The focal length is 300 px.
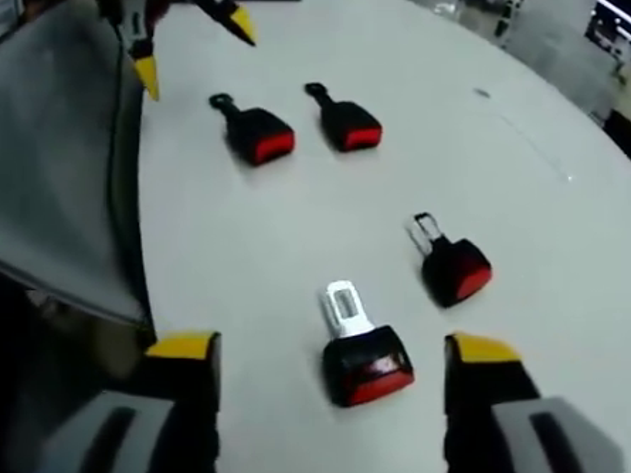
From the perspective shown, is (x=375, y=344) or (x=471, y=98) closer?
(x=375, y=344)

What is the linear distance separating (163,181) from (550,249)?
43.8 centimetres

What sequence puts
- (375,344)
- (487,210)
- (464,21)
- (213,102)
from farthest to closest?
(464,21) > (213,102) > (487,210) > (375,344)

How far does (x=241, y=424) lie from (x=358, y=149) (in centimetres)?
28.8

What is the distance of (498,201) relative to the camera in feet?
1.02

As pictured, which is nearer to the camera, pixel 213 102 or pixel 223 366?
pixel 223 366

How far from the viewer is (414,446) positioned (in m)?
0.17

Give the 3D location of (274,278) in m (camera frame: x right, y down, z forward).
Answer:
(-0.031, 0.032, 0.229)

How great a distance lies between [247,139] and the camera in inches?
10.81

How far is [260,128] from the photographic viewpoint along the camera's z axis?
27.9 cm

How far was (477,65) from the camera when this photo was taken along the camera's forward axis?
0.61 meters

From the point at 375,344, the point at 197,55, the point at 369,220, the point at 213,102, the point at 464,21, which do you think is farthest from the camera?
the point at 464,21

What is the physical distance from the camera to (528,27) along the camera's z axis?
134.5 centimetres

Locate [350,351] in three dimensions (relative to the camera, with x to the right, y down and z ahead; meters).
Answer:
(0.021, 0.071, 0.175)

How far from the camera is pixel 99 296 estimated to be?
16.8 centimetres

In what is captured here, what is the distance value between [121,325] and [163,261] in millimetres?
65

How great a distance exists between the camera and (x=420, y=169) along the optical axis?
0.32 m

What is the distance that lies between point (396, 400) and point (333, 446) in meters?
0.06

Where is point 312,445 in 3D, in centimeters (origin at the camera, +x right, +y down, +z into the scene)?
(-0.2, 13.8, 16.3)

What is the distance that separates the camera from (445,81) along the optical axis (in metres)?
0.50

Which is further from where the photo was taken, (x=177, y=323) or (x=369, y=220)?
(x=369, y=220)

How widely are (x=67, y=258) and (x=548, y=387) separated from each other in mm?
407

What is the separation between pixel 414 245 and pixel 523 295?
12.9 cm
